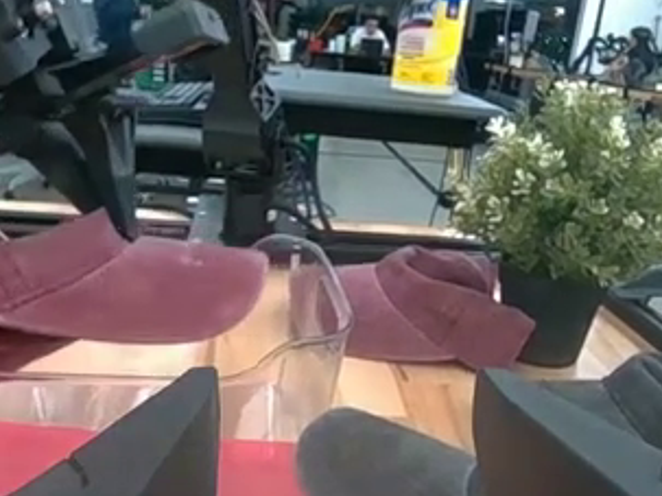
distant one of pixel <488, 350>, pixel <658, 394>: pixel <488, 350>
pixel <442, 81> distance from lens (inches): 46.9
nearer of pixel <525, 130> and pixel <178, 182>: pixel <525, 130>
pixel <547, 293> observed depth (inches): 21.3
